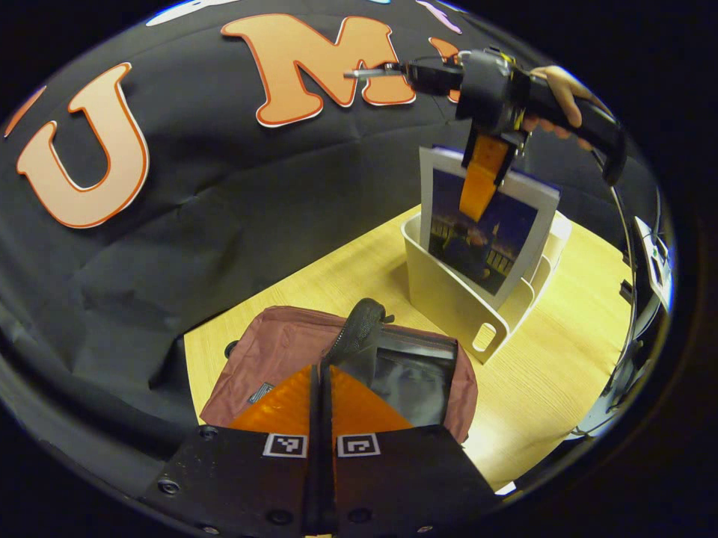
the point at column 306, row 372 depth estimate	0.13 m
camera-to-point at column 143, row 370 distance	0.33 m
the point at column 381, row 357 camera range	0.37 m
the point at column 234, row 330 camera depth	0.49 m
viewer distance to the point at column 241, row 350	0.34 m
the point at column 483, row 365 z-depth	0.37 m
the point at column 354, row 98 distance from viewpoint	0.35 m
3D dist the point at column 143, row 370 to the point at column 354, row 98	0.81 m
